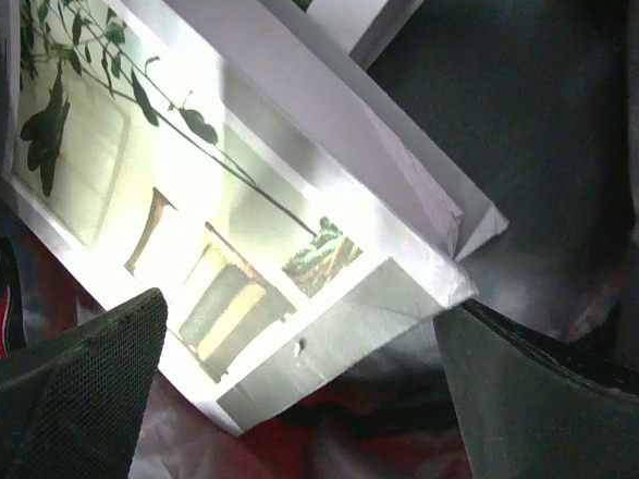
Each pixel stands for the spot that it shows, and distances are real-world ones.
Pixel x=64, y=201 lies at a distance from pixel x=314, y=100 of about 12.7 centimetres.
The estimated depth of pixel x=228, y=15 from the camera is 12.1 centimetres.
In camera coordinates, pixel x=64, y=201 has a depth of 19.0 centimetres.
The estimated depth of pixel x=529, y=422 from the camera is 8.8 centimetres.
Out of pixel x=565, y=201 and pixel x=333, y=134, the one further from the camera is pixel x=565, y=201.
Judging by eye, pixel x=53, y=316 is 24.1 centimetres from the camera.
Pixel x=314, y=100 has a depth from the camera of 12.0 centimetres.
